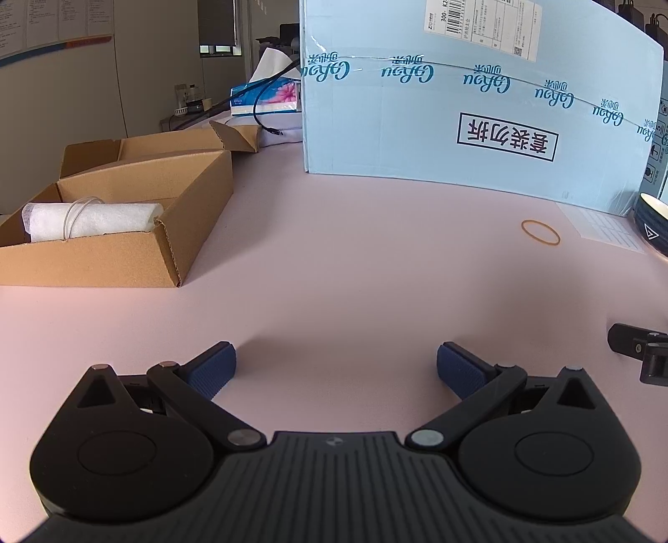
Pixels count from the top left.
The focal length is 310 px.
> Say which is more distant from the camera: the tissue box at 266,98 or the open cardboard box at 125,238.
tissue box
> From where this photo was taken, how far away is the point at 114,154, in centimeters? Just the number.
42
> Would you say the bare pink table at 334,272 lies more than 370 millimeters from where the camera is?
no
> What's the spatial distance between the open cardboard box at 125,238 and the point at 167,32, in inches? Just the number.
101
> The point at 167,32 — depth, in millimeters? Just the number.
1587
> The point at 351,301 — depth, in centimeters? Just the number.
19
